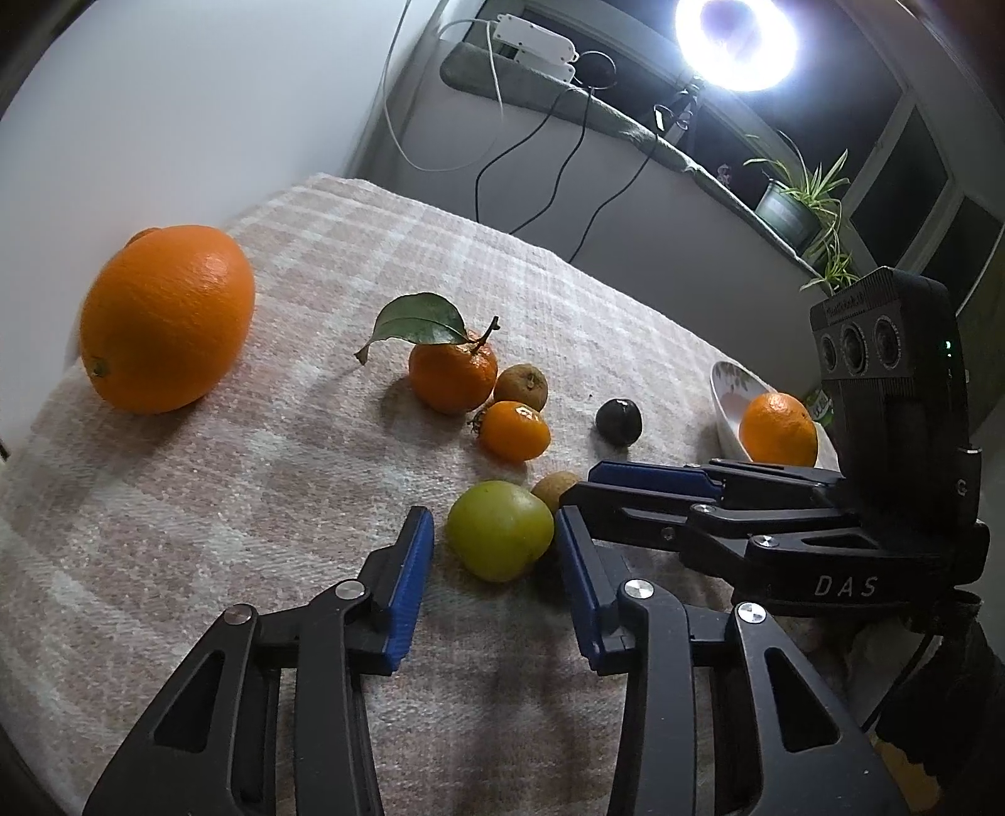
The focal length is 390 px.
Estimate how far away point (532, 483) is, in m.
0.161
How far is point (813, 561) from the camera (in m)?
0.066
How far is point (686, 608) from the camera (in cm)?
7.0
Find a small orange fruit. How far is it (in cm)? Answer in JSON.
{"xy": [776, 426], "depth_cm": 21.7}
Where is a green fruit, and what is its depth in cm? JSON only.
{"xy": [500, 528], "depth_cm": 11.2}
